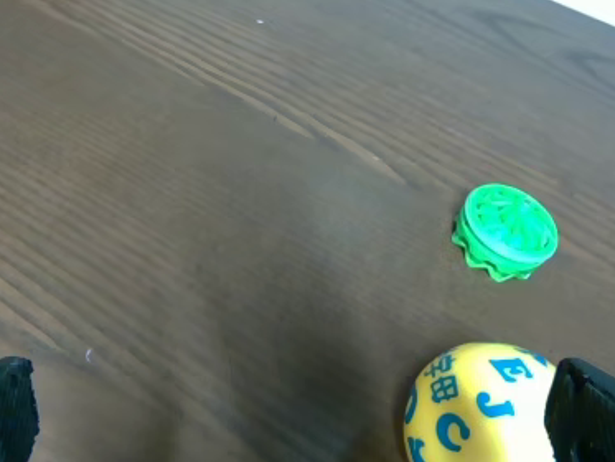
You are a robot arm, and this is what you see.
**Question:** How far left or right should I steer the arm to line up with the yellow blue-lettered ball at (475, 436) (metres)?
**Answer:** right 0.062 metres

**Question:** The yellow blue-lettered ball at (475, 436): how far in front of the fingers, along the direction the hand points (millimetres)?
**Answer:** 49 millimetres

